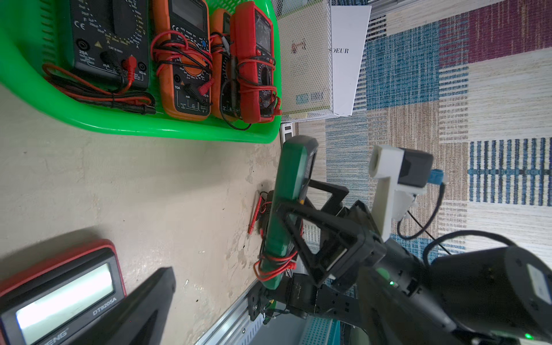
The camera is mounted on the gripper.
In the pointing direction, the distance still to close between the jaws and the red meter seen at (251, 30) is 28.9 cm.
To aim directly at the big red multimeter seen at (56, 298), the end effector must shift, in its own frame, down.
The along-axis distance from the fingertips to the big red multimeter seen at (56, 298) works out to 4.0 cm.
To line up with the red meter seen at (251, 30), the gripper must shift left.
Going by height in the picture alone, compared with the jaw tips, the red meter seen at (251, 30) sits higher.
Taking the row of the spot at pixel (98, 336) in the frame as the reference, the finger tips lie above it.
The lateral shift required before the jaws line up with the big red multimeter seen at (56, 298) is 18.5 cm left.
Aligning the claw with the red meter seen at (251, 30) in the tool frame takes 2.2 cm left and 12.9 cm up.
